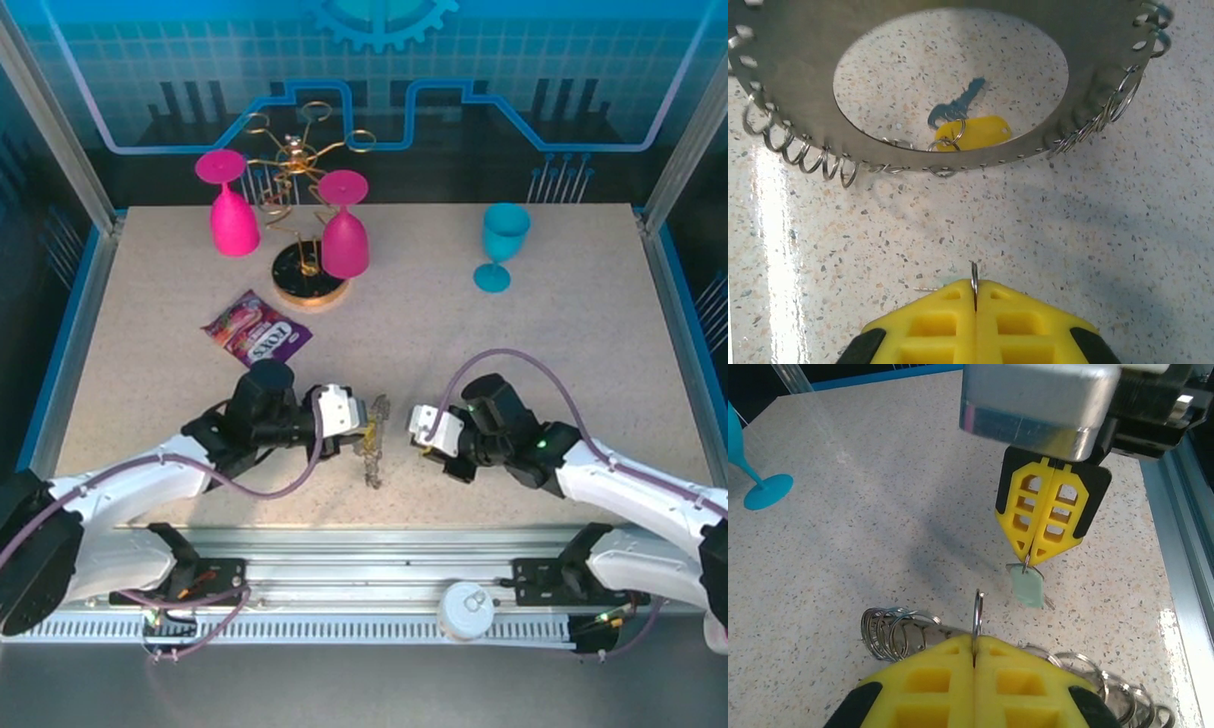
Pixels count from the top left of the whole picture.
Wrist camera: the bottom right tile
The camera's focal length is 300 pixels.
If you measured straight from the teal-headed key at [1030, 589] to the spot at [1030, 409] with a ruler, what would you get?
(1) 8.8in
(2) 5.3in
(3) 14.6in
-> 2
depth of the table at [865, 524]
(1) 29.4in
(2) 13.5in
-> 2
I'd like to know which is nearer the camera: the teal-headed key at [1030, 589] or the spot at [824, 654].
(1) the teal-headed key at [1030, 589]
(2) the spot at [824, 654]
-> 1
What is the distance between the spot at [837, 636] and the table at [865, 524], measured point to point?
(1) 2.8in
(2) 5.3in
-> 2
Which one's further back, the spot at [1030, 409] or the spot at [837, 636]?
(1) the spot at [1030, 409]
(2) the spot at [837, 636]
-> 2
